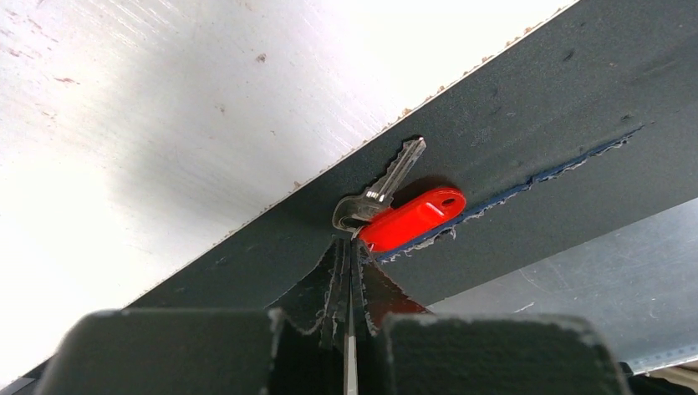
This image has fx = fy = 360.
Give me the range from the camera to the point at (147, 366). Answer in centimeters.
3.1 centimeters
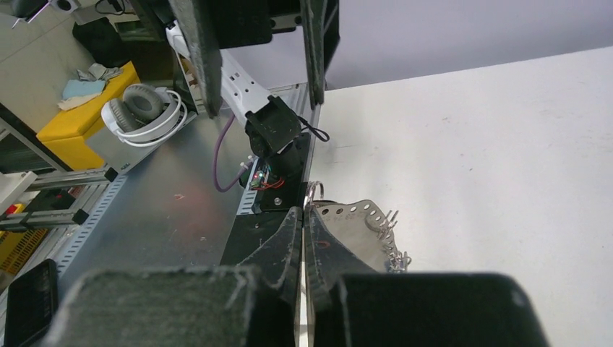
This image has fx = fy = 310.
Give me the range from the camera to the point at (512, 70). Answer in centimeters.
63.0 centimeters
